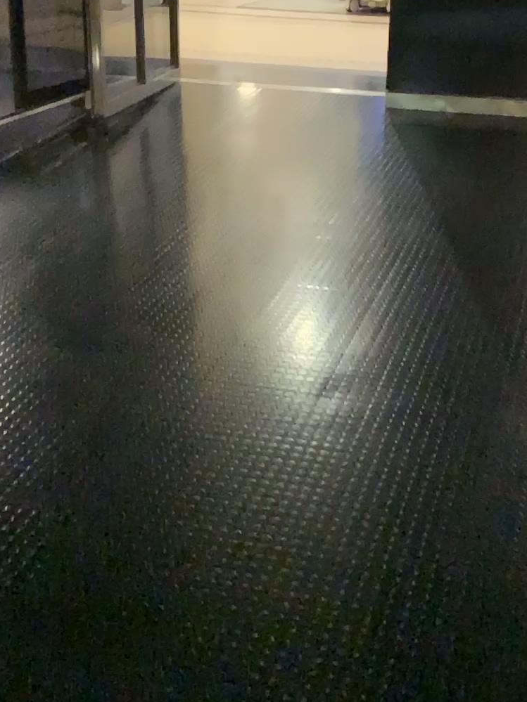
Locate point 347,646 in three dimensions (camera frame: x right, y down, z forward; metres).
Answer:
(0.16, 0.57, 2.22)

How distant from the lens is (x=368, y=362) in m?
3.30

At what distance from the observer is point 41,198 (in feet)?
15.2

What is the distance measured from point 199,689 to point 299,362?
1342 millimetres

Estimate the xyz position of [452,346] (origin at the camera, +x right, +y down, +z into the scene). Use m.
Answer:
(0.57, -0.01, 3.37)

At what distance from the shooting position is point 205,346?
3404 millimetres

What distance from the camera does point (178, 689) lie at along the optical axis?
213 centimetres

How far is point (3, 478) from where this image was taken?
2.77m

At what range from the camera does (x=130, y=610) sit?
233 centimetres

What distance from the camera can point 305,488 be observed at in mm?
2715

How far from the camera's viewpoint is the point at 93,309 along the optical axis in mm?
3652

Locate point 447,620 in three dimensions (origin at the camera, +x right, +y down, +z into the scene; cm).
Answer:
(37, 54, 228)

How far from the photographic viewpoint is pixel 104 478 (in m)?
2.77
